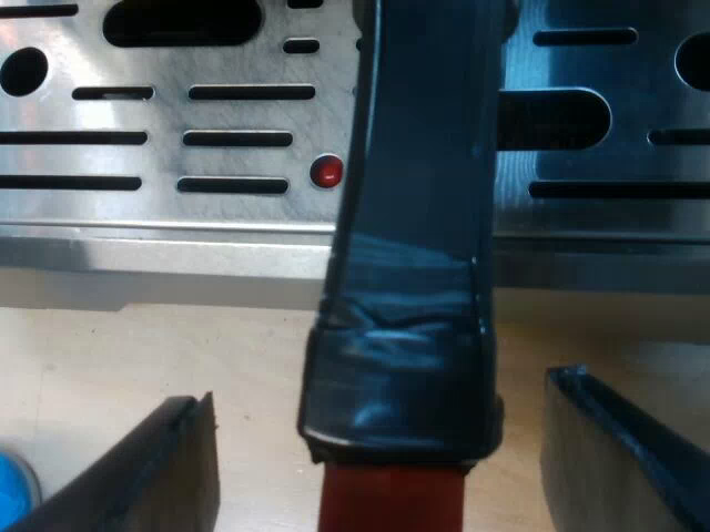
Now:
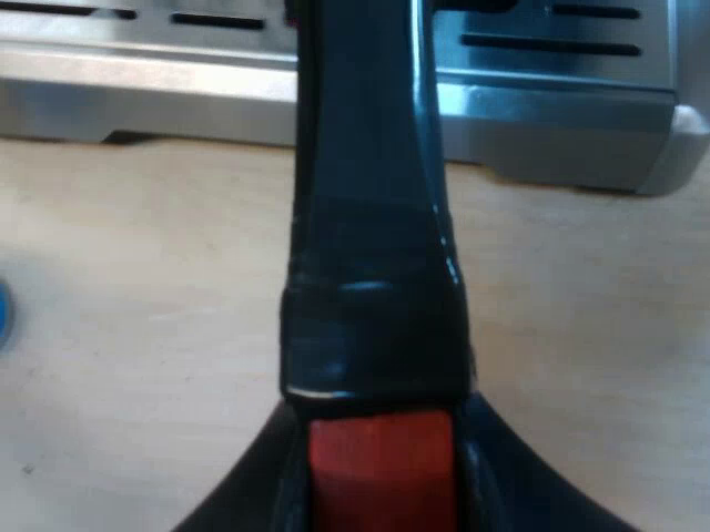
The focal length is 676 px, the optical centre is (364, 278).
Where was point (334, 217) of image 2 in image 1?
moved
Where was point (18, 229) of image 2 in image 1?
[43, 403]
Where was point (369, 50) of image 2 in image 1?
moved
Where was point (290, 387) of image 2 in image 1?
on the gripper
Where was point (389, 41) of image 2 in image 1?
moved
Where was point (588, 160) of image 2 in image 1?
[707, 328]
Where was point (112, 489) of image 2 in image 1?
out of view
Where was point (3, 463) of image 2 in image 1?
out of view
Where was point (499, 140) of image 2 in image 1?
[587, 313]
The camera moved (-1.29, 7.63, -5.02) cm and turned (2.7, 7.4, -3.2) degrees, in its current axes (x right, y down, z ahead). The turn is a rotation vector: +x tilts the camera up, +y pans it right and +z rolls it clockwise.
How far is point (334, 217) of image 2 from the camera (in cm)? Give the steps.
In image 1: it moved, so can't triangulate
Estimated depth: about 9.5 cm
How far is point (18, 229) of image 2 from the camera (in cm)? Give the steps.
In image 1: (43, 403)
Lens distortion: small
Corrected for the turn = (43, 403) rotated by (-2.7, -7.4, 3.2) degrees = (-84, 425)
Parallax in y = 425 - 229 = 196 px
Pixels from centre = 425 - 278 = 147 px
Depth = (focal length * move down - pixels from centre * move ahead) / parallax = (676 * 7.63 - 147 * (-5.02)) / 196 = (5157.88 - (-737.94)) / 196 = 5895.82 / 196 = 30.1 cm
